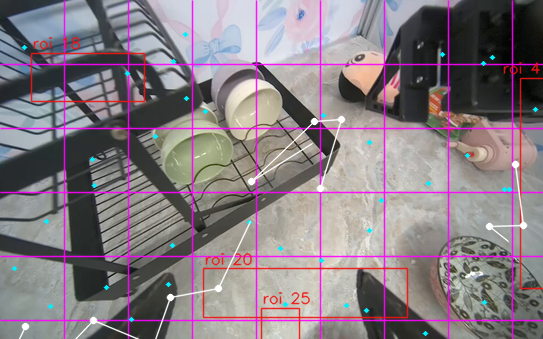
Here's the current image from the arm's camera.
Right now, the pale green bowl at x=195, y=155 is 29.4 centimetres from the gripper tips.
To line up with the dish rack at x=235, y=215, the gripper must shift left.
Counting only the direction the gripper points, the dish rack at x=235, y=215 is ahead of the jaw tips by 15.5 centimetres.
